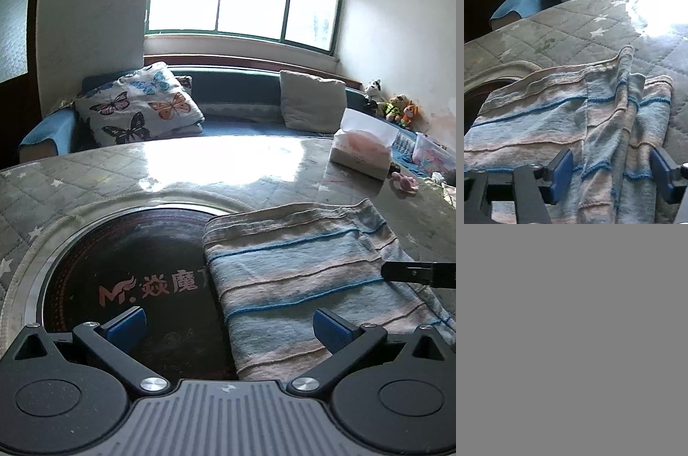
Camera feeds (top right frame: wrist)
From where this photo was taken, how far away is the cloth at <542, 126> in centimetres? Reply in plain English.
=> That's 20.1 cm.
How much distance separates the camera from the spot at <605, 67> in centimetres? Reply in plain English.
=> It's about 21.5 cm away.
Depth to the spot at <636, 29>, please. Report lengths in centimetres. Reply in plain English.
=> Depth: 30.0 cm.
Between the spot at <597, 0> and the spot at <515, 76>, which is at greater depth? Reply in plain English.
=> Farther: the spot at <597, 0>
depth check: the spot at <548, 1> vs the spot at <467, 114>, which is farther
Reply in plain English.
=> That would be the spot at <548, 1>.
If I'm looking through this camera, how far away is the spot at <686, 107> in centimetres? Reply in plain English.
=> Approximately 18.7 cm.
